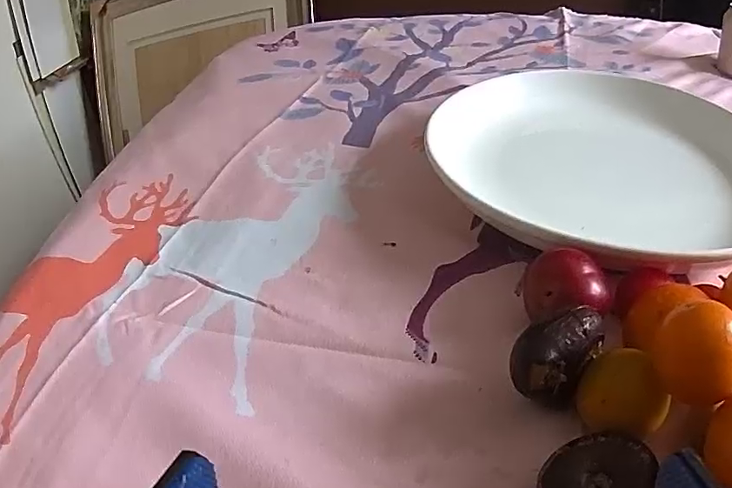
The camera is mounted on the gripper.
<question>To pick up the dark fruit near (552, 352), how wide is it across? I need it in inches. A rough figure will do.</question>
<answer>1 in</answer>
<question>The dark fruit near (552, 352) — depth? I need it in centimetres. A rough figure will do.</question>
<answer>19 cm</answer>
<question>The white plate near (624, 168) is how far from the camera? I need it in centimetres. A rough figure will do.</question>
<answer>35 cm</answer>
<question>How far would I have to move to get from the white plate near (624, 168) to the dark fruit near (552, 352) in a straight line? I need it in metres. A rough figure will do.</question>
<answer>0.21 m</answer>
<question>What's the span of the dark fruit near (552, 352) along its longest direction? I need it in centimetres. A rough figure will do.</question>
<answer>4 cm</answer>
